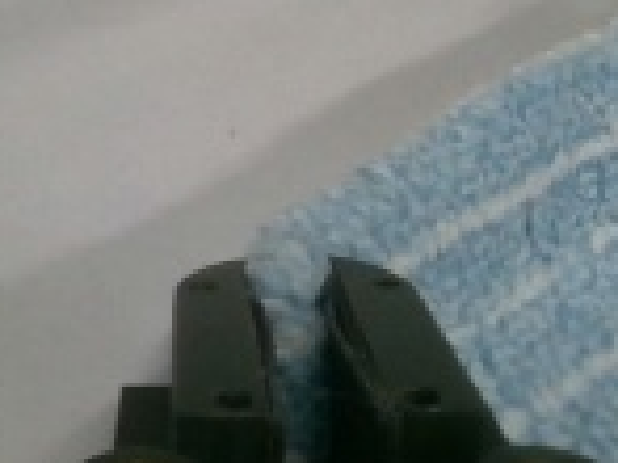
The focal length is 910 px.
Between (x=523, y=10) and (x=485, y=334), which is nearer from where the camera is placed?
(x=485, y=334)

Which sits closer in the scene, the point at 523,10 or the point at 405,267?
the point at 405,267

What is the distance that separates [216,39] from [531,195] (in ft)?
0.195

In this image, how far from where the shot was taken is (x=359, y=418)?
0.080 m

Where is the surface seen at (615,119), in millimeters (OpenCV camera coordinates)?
(37, -14, 120)

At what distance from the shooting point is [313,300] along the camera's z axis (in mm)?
93

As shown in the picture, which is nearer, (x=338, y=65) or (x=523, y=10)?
(x=338, y=65)

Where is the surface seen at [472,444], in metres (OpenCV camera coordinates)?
(0.012, 0.016, 0.072)

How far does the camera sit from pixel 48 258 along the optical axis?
4.52 inches

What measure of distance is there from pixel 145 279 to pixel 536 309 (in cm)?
4.9

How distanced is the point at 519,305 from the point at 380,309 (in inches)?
1.02

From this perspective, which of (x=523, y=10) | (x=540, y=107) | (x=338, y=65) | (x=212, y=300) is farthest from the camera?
(x=523, y=10)

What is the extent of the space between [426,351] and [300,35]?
84 millimetres

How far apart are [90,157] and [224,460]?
64mm

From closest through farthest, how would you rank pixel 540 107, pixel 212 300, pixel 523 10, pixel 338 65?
pixel 212 300 → pixel 540 107 → pixel 338 65 → pixel 523 10

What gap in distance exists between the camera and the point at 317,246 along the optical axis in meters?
0.096

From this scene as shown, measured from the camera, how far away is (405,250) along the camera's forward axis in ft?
0.329

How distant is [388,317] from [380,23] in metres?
0.087

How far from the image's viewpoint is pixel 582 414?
102 millimetres

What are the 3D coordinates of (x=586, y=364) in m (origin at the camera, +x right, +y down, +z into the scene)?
(0.030, 0.015, 0.105)

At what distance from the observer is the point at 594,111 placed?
0.118m

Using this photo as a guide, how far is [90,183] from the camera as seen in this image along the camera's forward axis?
123 millimetres

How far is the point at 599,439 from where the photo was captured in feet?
0.334
